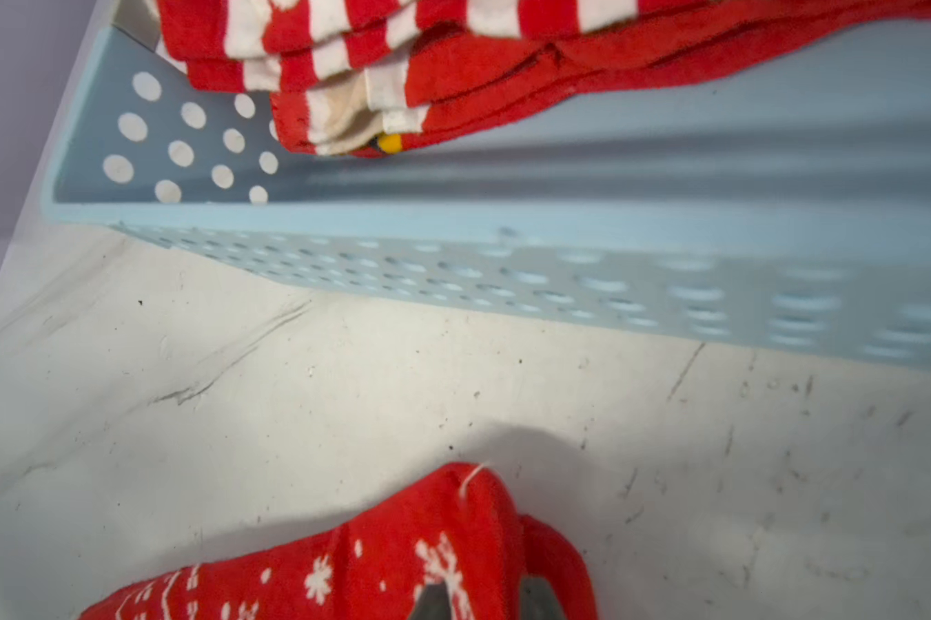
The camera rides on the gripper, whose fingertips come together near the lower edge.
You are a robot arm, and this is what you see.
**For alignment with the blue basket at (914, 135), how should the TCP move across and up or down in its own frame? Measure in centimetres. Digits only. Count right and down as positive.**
(9.9, -8.0)

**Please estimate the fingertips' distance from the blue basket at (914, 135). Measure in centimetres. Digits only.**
13.8

